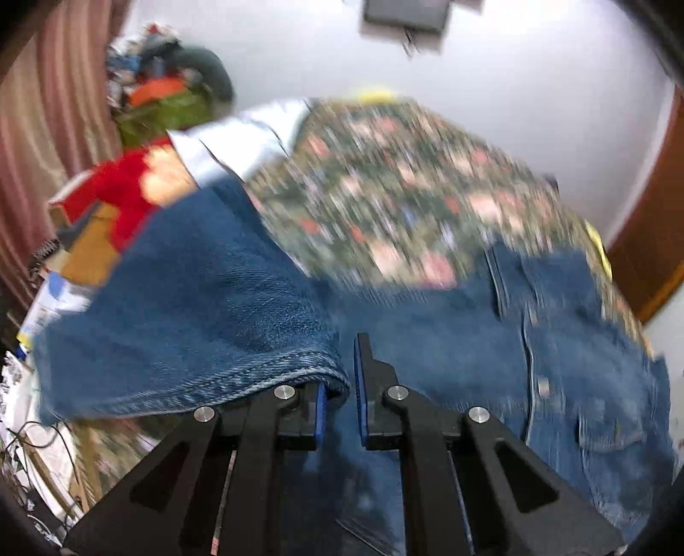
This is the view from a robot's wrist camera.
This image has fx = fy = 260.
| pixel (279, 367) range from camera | 8cm |
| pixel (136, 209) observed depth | 30cm |
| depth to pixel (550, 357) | 21cm |
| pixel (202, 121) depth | 116cm |
